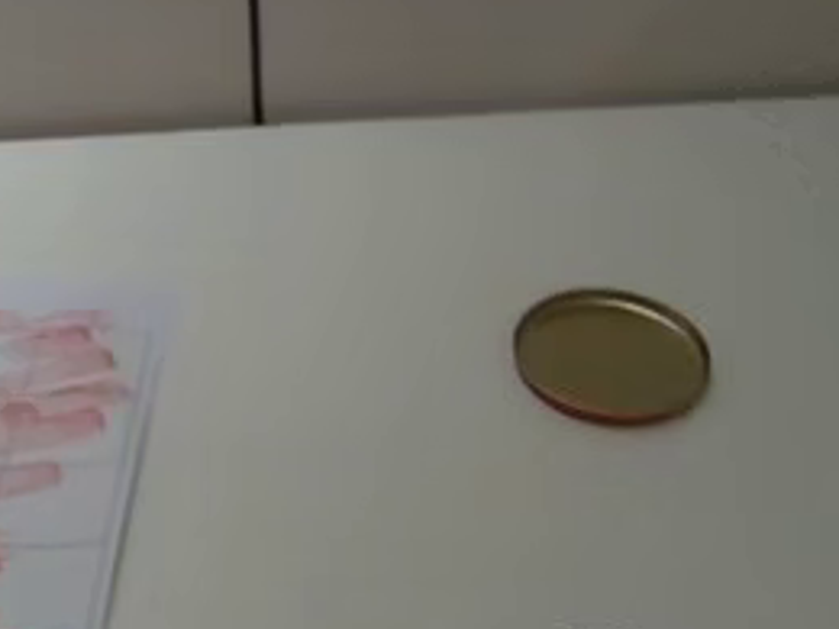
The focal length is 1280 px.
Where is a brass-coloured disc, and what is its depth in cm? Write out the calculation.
Position in the image: (621, 359)
Endpoints: (517, 356), (708, 356)
Size in pixels = 708 - 517 = 191 px
Real size ~ 6.5 cm
Depth = focal length * real size / size in pixels = 1280 * 6.5 / 191 = 43.6 cm
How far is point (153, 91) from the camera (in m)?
0.537
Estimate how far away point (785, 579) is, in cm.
37.3
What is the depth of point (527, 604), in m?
0.367
